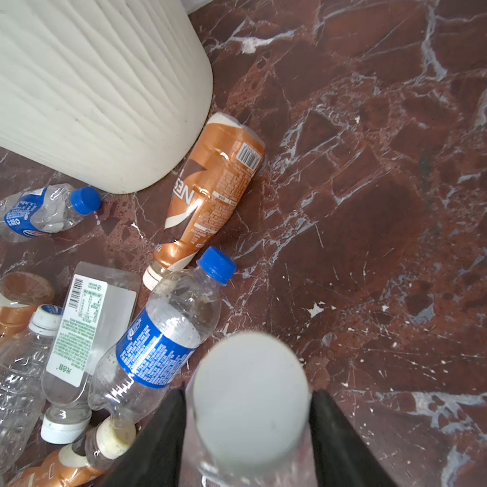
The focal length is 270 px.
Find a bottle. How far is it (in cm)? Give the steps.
Location: (39, 212)
Opposite edges: (36, 189), (48, 234)
Apparent size = sqrt((48 - 36)^2 + (234 - 189)^2) = 47 px
Actual size: about 6.1 cm
Distance = focal length * actual size / apparent size = 270 * 6.1 / 47 = 35.0 cm
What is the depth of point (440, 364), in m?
0.187
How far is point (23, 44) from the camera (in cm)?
17.4
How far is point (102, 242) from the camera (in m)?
0.345
